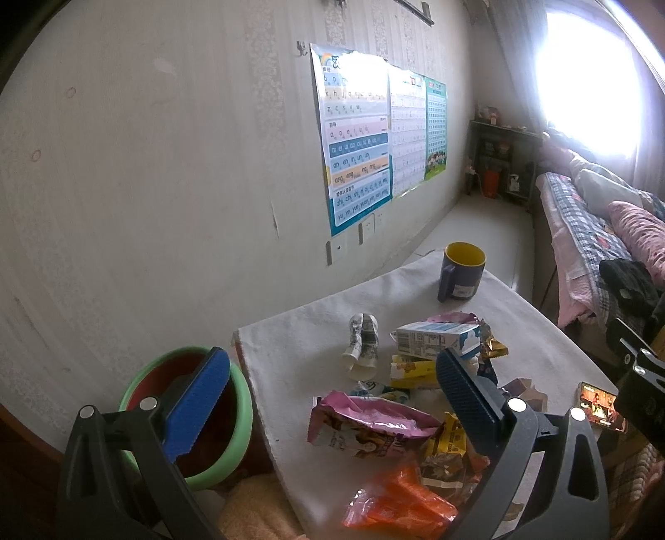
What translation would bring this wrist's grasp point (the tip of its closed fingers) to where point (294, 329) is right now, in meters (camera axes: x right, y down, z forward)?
(-0.067, 0.052, 0.304)

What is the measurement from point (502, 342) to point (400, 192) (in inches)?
33.41

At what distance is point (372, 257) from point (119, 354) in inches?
36.76

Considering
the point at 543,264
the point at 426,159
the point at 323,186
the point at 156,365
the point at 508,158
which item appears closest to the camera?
the point at 156,365

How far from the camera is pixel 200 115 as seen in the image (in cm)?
35.1

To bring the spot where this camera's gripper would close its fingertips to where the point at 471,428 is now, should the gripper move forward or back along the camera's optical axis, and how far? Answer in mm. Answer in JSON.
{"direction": "back", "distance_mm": 62}

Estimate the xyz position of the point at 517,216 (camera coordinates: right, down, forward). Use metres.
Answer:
(1.554, -0.534, 1.725)

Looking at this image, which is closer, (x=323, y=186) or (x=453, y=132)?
(x=323, y=186)

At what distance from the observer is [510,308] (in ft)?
1.376

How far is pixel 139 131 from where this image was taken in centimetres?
27.5

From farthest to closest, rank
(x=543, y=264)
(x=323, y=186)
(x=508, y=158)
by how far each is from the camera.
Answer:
(x=508, y=158) > (x=543, y=264) > (x=323, y=186)

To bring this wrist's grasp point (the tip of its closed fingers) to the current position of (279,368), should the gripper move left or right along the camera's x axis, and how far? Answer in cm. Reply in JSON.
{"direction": "left", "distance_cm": 8.3}

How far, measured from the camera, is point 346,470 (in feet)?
0.798

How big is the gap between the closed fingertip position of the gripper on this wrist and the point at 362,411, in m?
0.163

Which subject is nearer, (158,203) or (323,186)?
(158,203)

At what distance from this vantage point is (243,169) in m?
0.474

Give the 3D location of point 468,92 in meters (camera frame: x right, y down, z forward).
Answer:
(1.131, -1.582, 1.505)

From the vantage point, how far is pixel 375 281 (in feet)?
1.700

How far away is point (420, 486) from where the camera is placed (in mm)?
191

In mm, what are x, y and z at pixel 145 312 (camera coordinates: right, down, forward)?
(-367, 64, 398)

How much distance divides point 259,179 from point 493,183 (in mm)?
2299

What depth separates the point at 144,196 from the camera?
0.334 m

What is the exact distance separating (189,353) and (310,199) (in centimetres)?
48.1

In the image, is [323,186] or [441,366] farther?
[323,186]

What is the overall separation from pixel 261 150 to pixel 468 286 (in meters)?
0.503

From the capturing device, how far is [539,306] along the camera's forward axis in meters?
0.771

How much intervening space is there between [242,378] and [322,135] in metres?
0.596
